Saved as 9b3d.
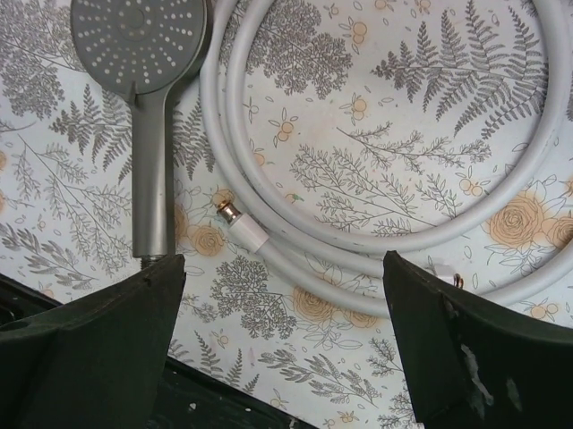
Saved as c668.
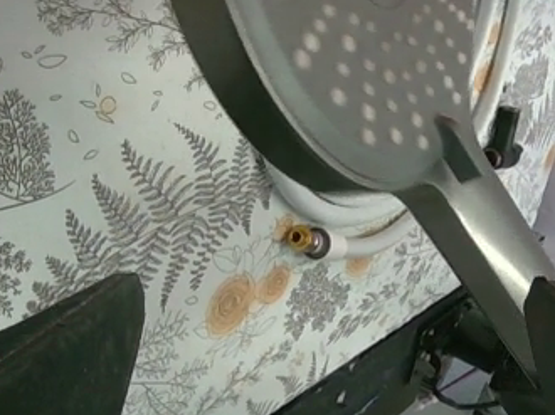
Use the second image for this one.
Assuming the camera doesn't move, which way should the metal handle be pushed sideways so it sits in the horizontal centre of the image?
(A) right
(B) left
(B)
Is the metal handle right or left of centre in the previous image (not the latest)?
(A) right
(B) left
(B)
